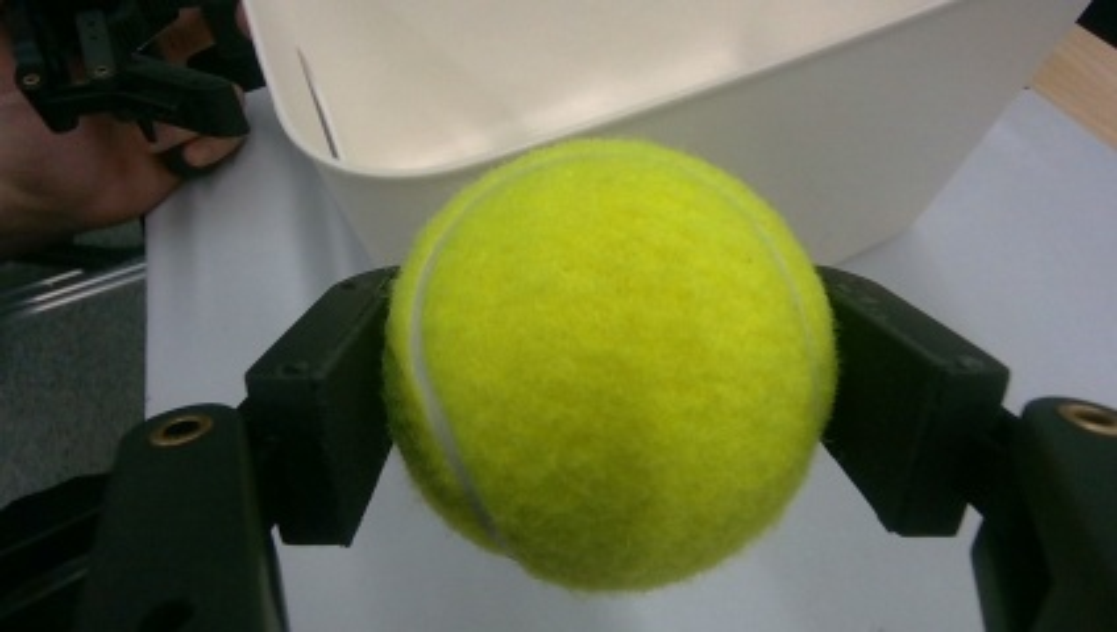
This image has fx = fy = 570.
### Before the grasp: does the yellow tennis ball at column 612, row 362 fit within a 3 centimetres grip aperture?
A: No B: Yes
A: No

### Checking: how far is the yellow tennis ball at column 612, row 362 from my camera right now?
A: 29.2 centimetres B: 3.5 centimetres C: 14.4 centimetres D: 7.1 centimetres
D: 7.1 centimetres

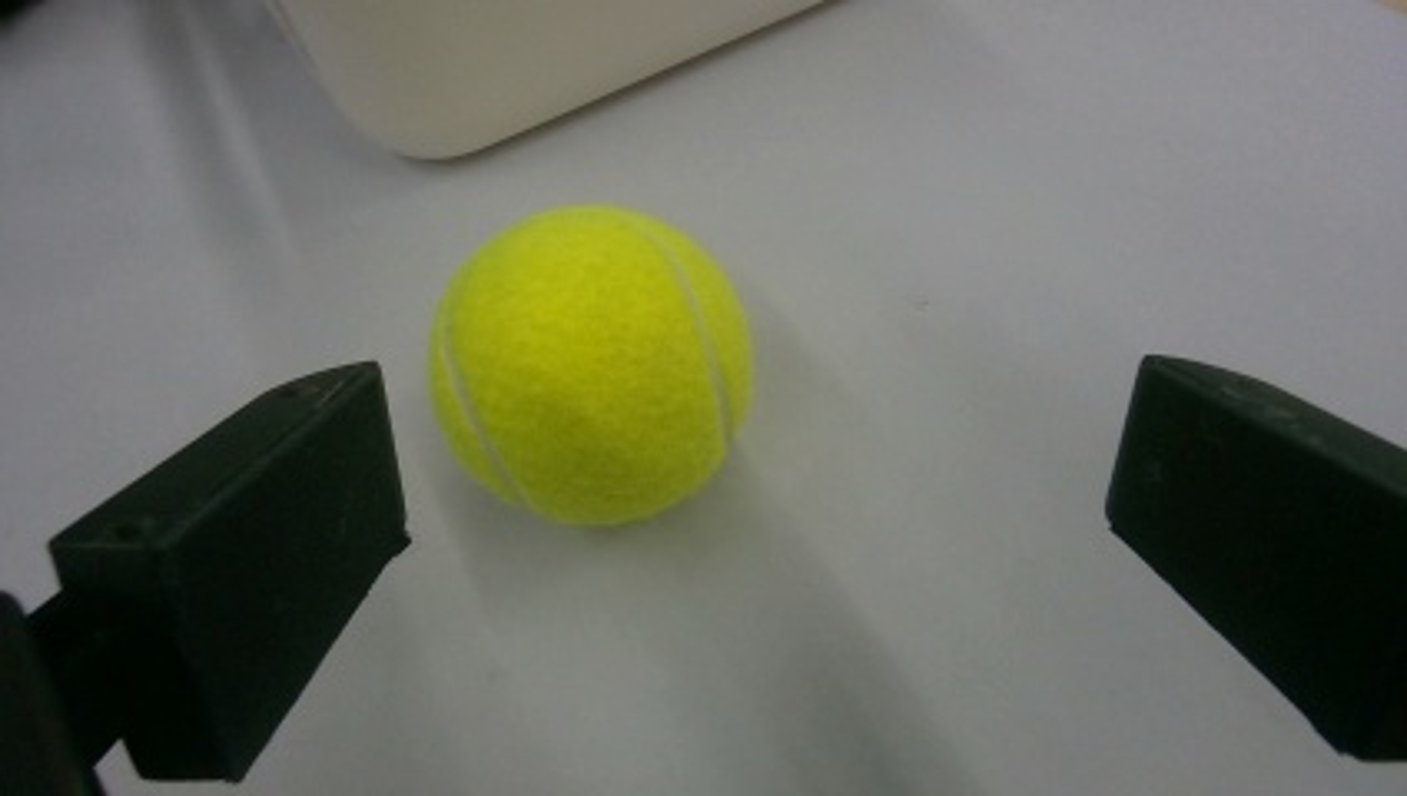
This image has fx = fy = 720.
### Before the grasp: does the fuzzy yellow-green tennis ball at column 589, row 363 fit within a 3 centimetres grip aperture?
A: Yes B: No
B: No

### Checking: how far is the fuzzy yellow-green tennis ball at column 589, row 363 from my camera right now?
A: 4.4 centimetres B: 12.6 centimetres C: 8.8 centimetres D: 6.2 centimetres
B: 12.6 centimetres

